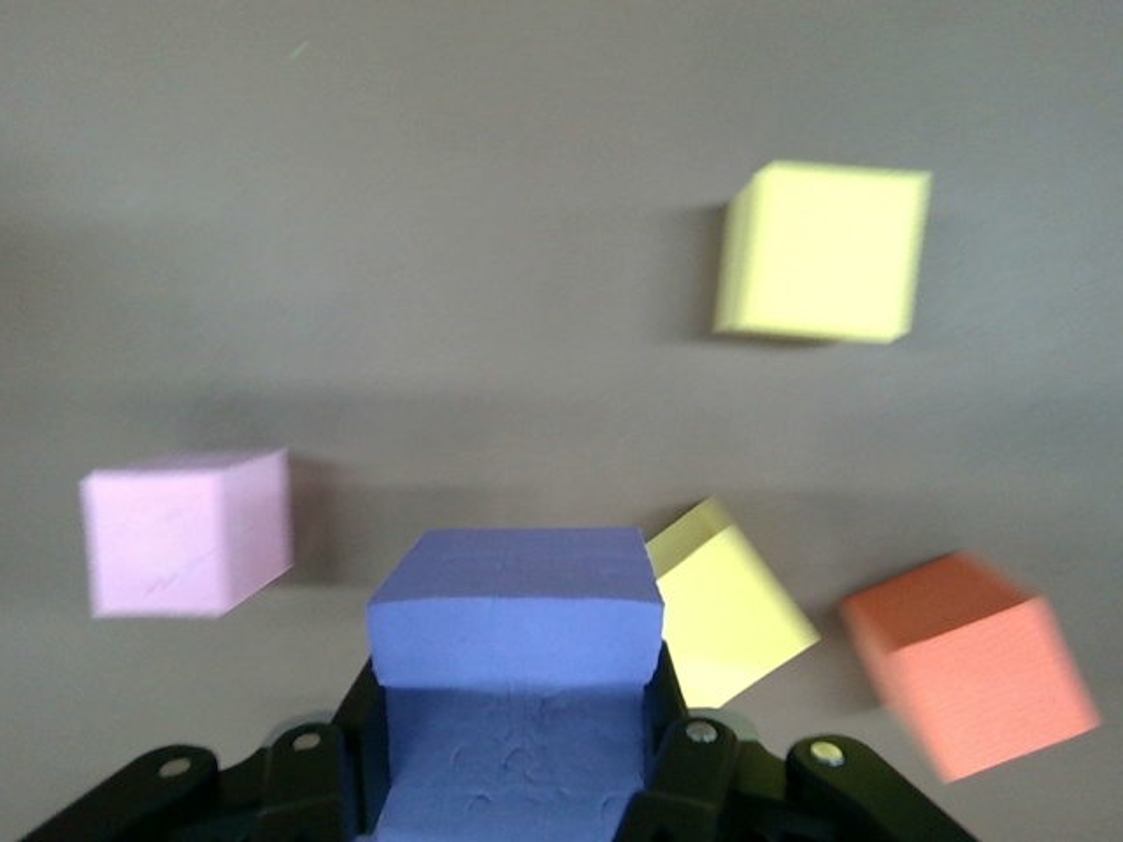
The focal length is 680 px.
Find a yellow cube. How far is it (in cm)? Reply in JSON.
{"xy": [734, 623], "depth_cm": 27.6}
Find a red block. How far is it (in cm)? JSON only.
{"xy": [965, 653], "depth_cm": 26.8}
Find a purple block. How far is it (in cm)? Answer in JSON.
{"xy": [188, 534], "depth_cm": 28.9}
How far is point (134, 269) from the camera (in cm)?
34.0
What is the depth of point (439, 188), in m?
0.33
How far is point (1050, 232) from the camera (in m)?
0.31
